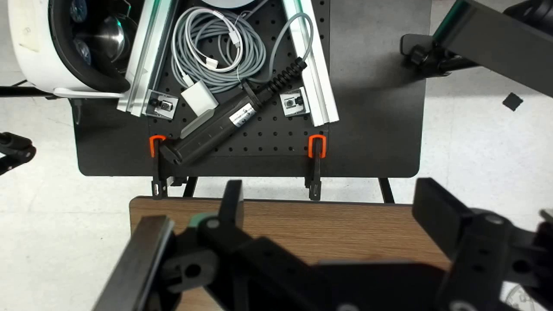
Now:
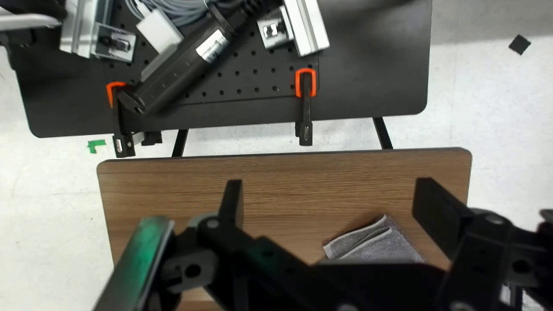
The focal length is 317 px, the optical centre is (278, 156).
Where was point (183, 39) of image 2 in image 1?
[218, 105]
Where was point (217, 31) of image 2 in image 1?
[248, 104]
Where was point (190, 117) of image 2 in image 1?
[216, 167]
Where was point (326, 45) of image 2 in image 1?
[336, 119]
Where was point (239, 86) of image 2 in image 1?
[260, 145]
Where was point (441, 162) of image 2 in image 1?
hidden
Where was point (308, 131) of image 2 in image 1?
[317, 188]
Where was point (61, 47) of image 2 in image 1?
[118, 107]
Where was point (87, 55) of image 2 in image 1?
[138, 114]
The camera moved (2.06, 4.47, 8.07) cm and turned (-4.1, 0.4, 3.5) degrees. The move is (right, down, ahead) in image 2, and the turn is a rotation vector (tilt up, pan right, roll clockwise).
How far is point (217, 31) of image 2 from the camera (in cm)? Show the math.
Match in image 1: (248, 104)
Lens distortion: small
Without the rotation = (248, 104) rotated by (4.1, -0.4, -3.5) degrees = (241, 82)
Disparity in y = 82 - 31 = 51 px
Pixels from centre = 82 - 156 = -74 px
Depth = (focal length * move down - pixels from centre * move ahead) / disparity = (317 * 4.47 - (-74) * 8.07) / 51 = (1416.99 - (-597.18)) / 51 = 2014.17 / 51 = 39.5 cm
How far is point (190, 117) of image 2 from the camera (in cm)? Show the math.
Match in image 1: (216, 167)
Lens distortion: small
Without the rotation = (216, 167) rotated by (4.1, -0.4, -3.5) degrees = (214, 148)
Disparity in y = 148 - 117 = 31 px
Pixels from centre = 148 - 156 = -8 px
Depth = (focal length * move down - pixels from centre * move ahead) / disparity = (317 * 4.47 - (-8) * 8.07) / 31 = (1416.99 - (-64.56)) / 31 = 1481.55 / 31 = 47.8 cm
